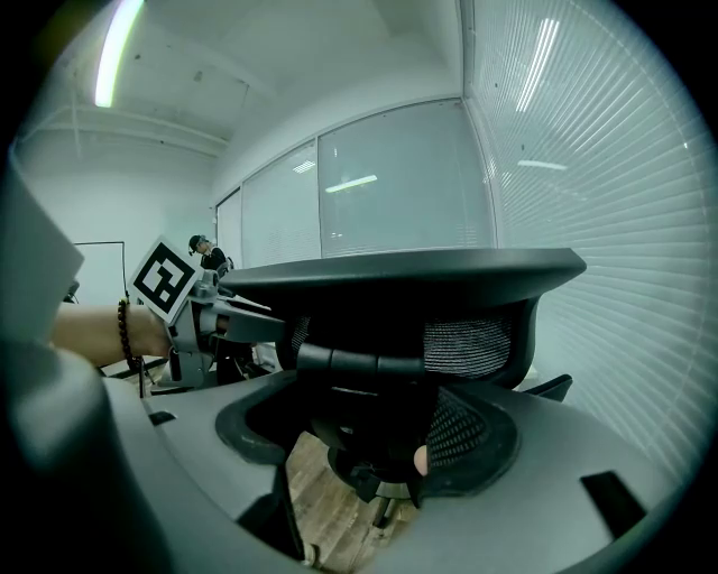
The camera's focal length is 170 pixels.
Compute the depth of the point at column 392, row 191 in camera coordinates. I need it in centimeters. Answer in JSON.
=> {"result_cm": 112.0}
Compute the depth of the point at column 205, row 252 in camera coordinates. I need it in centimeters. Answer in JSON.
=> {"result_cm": 177.6}
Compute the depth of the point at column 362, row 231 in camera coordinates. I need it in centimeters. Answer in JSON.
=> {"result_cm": 124.7}
